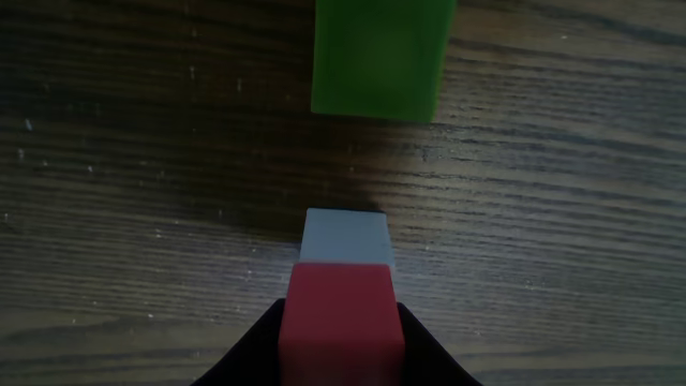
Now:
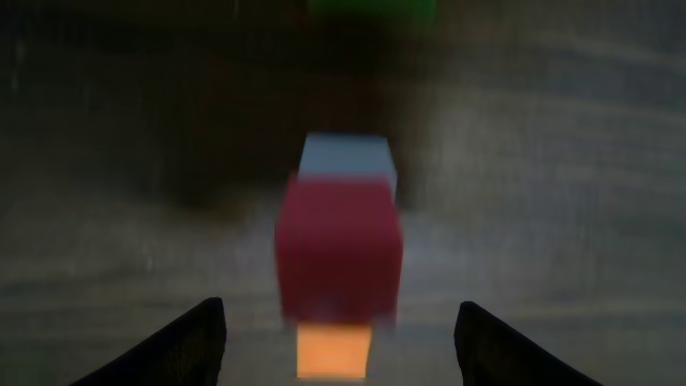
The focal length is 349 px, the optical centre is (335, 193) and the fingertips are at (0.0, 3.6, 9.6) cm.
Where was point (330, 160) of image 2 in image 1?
[331, 240]
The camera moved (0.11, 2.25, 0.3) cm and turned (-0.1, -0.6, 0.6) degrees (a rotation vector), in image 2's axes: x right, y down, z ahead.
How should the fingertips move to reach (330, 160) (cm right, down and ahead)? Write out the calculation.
Match in image 1: (331, 240)
Lens distortion: small
With the camera's turn undone = (331, 240) rotated by (0.1, 0.6, -0.6) degrees = (335, 239)
Shift in y = 239 - 160 = 79 px
Pixels from centre = 239 - 193 = 46 px
Depth = (focal length * move down - pixels from centre * move ahead) / shift = (349 * 2.25 - 46 * 0.3) / 79 = (785.25 - 13.8) / 79 = 771.45 / 79 = 9.8 cm
Right of the camera = (x - centre x) * depth / focal length = (330 - 335) * 9.8 / 349 = -0.1 cm
Down from the camera = (y - centre y) * depth / focal length = (160 - 193) * 9.8 / 349 = -0.9 cm
From the fingertips = (right, down, depth) - fingertips = (-0.1, -0.9, 9.8) - (0.0, 3.6, 9.6) = (-0.1, -4.5, 0.2) cm
If I closed now, would that point be between the fingertips? no
